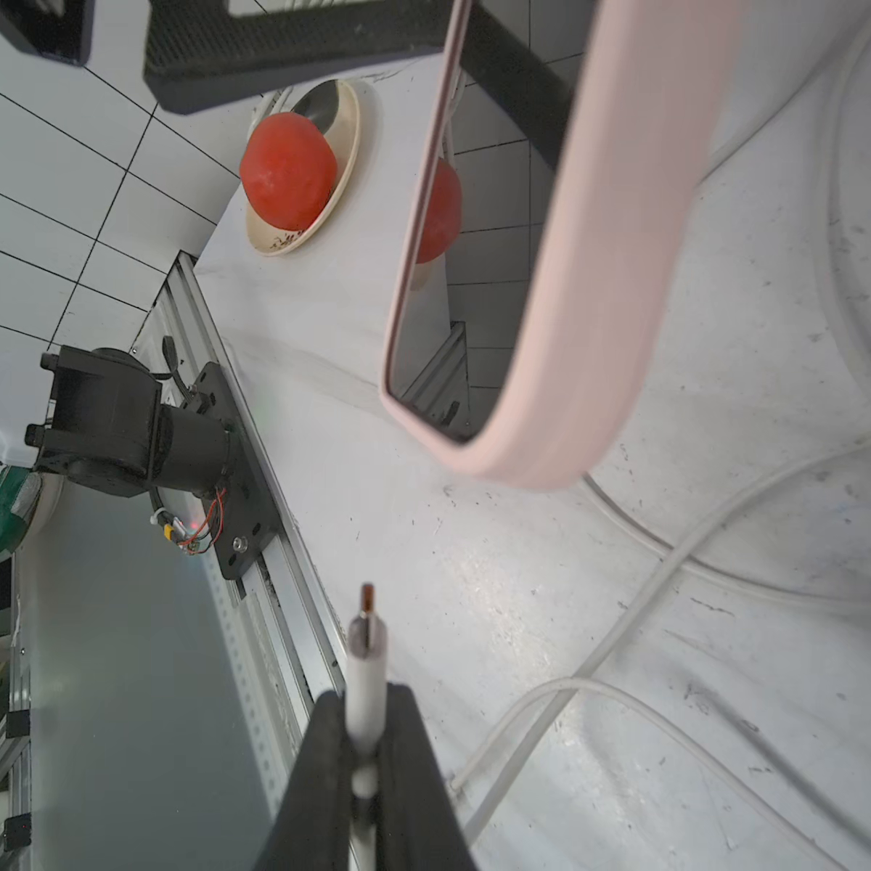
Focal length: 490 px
Query: Does the red ball at <289, 158> measure less than 3.8 cm from side to side?
Result: Nope.
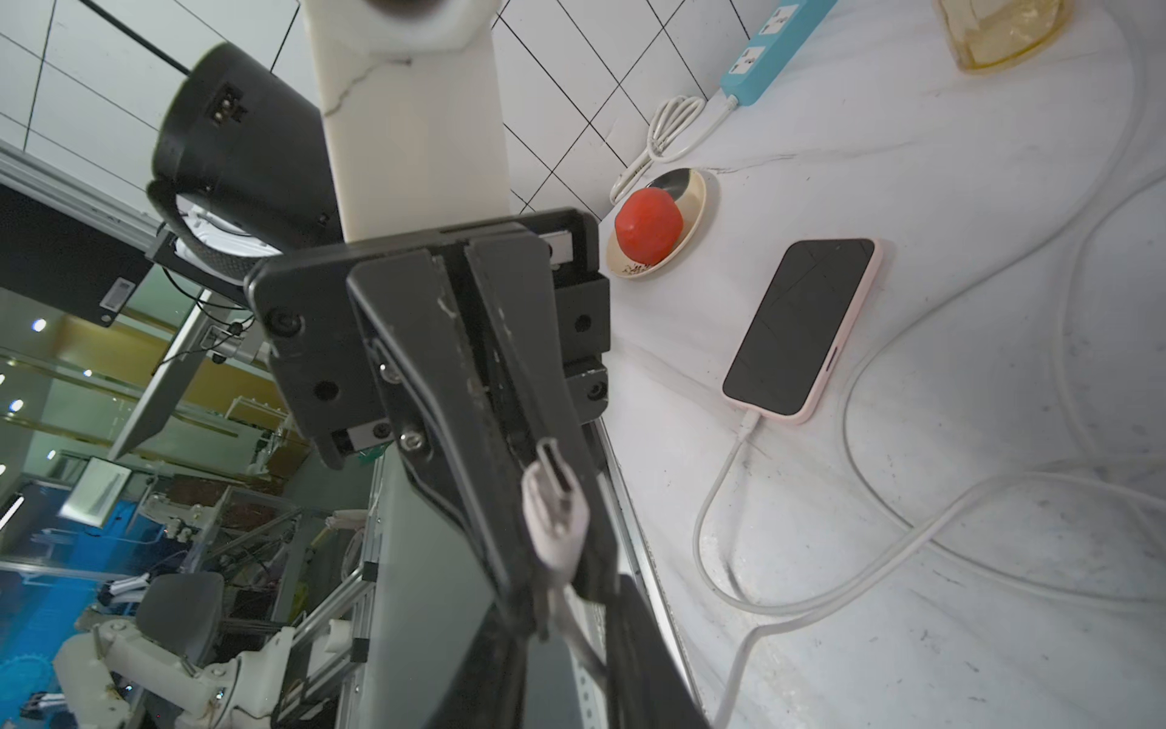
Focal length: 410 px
Query: Does the phone measure less than 3.1 cm from side to side?
Result: Nope.
